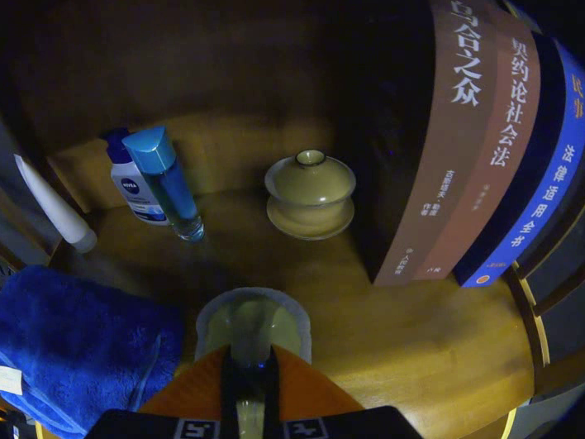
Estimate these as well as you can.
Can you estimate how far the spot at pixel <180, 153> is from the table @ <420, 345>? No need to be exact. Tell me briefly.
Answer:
As the crow flies, the table @ <420, 345> to the spot at pixel <180, 153> is 32 cm.
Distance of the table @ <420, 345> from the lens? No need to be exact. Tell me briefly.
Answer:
From the viewpoint of this photo, the table @ <420, 345> is 18 cm away.
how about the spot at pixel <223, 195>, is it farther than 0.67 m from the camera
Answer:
No.
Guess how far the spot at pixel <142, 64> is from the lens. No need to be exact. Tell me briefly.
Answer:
The spot at pixel <142, 64> lies at roughly 19 cm from the camera.
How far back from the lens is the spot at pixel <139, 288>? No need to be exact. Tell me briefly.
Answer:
The spot at pixel <139, 288> has a depth from the camera of 23 cm.
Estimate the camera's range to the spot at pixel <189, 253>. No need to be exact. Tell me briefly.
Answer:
The spot at pixel <189, 253> lies at roughly 26 cm from the camera.
